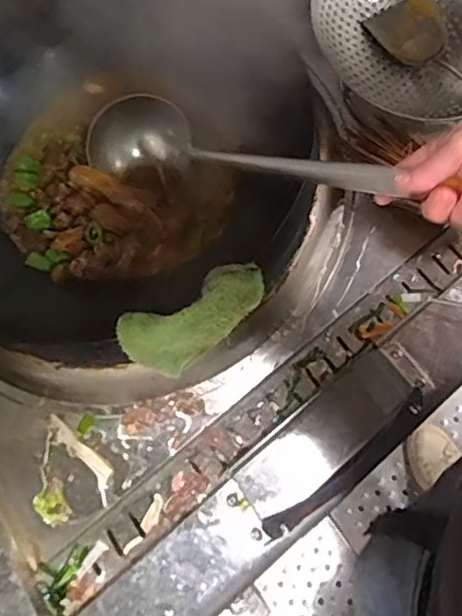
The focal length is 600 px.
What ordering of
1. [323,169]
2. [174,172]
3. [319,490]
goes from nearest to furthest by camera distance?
1. [323,169]
2. [319,490]
3. [174,172]

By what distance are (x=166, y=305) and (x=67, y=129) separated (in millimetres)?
256

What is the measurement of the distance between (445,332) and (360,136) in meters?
0.26

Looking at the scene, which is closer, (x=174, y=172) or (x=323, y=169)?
(x=323, y=169)

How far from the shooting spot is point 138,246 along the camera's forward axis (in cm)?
69.0

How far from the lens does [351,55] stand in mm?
731

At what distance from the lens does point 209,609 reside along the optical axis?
0.64 metres

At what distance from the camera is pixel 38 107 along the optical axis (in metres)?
0.69

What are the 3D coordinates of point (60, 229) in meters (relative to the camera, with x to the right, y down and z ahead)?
(-0.184, -0.092, 0.697)

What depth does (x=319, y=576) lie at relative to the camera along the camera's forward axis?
4.552ft

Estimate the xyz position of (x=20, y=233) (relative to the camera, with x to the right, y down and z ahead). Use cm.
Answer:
(-22.8, -8.8, 70.5)

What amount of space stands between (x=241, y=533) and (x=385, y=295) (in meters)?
0.28

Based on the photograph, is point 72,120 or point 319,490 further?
point 72,120

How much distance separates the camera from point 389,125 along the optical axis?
72.5cm

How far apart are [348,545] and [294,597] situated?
14.3 centimetres

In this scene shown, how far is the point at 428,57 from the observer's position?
74.2cm

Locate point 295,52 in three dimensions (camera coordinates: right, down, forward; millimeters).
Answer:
(64, -260, 576)

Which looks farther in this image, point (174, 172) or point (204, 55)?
point (174, 172)

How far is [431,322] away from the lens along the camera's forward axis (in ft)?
2.11

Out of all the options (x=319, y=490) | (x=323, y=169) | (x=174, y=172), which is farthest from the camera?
(x=174, y=172)

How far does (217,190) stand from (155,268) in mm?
110

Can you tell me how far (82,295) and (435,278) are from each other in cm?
39.7

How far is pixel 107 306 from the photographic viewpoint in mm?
690
